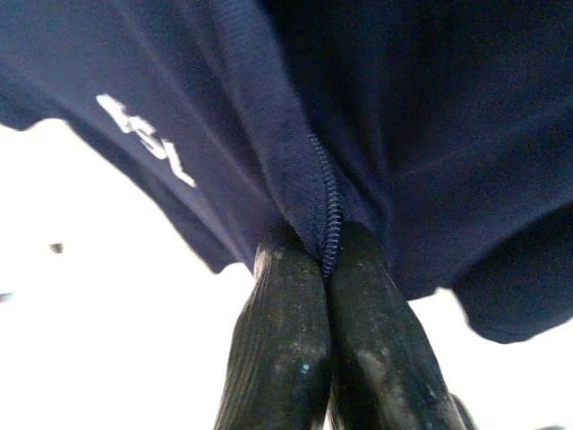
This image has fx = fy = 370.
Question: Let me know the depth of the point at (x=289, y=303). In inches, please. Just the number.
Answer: 2.4

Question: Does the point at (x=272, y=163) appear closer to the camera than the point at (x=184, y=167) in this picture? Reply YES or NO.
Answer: YES

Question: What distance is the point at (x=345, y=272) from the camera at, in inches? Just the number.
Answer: 2.6

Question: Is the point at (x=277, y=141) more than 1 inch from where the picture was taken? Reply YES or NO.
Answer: YES

